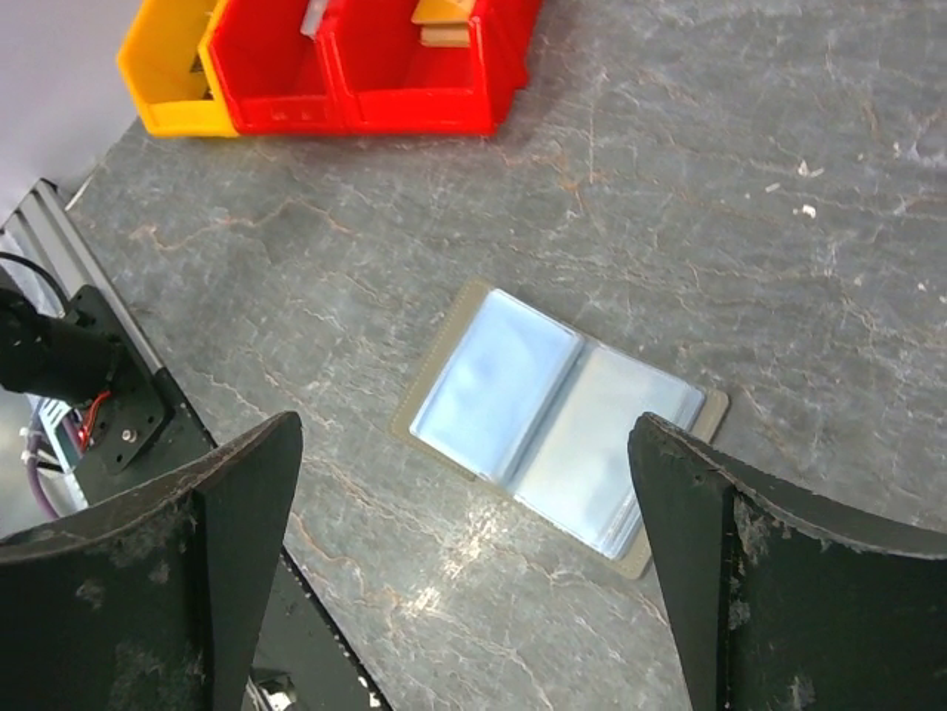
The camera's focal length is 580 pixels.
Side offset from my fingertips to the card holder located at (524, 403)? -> 33 mm to the right
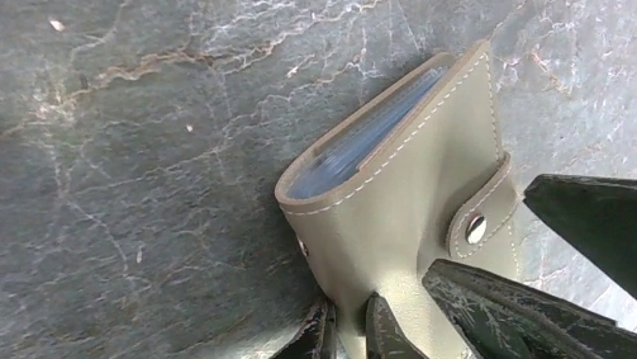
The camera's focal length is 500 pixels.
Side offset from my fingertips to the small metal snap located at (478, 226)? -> 41 mm to the right
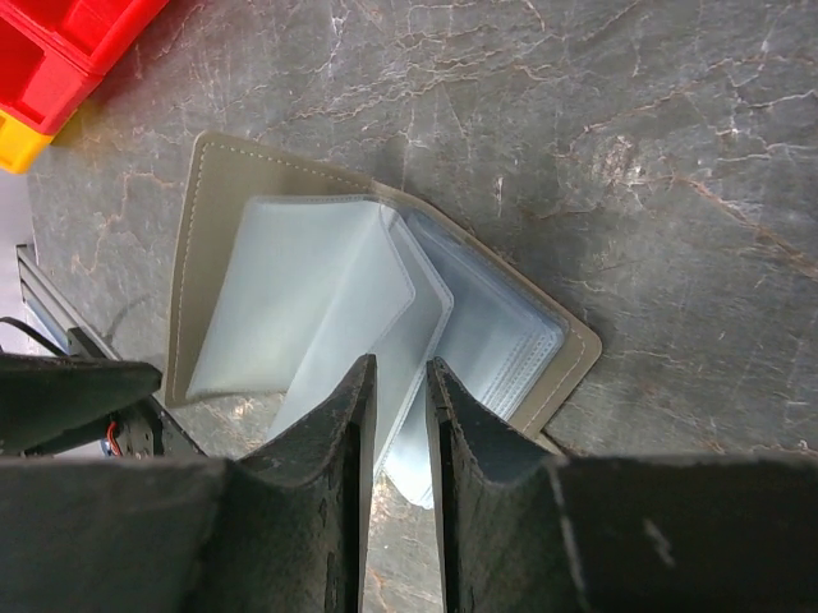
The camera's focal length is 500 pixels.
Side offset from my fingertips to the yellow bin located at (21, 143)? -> 304 mm to the left
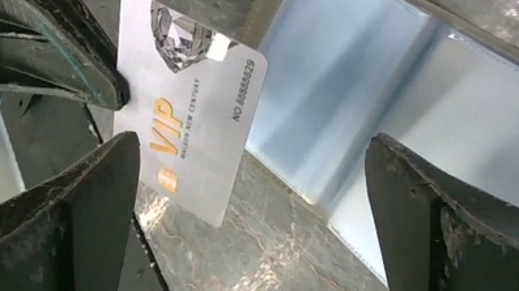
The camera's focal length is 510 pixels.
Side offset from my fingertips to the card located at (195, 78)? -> 18 mm to the left
